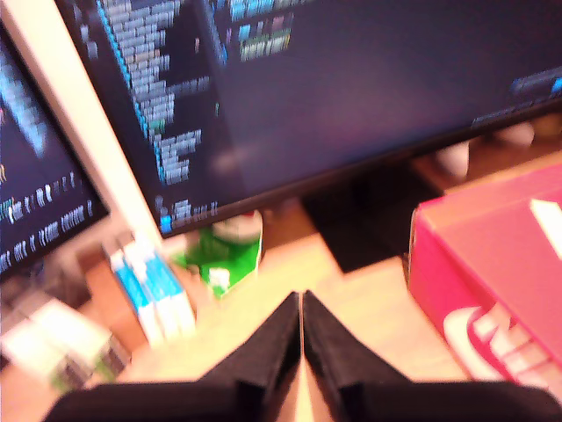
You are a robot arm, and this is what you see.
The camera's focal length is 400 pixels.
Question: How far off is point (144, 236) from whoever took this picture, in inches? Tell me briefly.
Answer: I'd estimate 20.9 inches.

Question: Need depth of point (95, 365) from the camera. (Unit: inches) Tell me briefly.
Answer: Roughly 15.7 inches from the viewpoint.

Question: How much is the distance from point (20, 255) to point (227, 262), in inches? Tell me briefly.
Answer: approx 9.0 inches

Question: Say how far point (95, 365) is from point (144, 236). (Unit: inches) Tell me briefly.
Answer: Approximately 7.1 inches.

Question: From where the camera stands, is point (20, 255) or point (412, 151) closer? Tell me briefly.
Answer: It looks like point (20, 255) is nearer.

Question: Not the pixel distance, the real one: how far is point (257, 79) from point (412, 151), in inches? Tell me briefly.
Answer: Somewhere around 7.8 inches.

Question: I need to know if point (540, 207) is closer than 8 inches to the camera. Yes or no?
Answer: no

